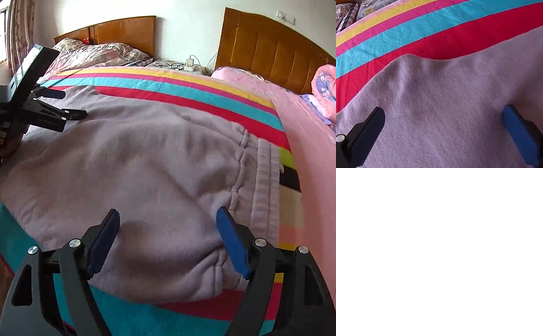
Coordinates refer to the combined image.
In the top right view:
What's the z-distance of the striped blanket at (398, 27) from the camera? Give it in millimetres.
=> 218 mm.
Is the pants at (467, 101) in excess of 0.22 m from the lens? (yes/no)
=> No.
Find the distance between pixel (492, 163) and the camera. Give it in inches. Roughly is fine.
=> 4 in.
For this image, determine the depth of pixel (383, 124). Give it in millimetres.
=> 110 mm.
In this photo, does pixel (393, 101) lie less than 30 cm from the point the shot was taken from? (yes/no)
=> Yes.
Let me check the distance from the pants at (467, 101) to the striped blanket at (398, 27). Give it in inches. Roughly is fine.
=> 7 in.
